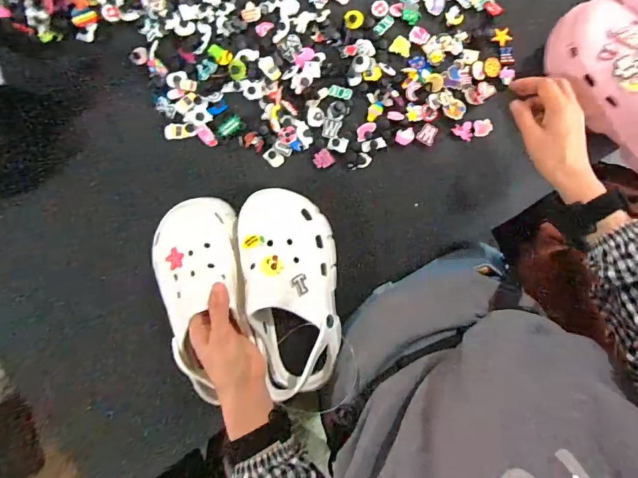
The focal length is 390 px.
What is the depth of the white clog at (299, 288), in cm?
49.4
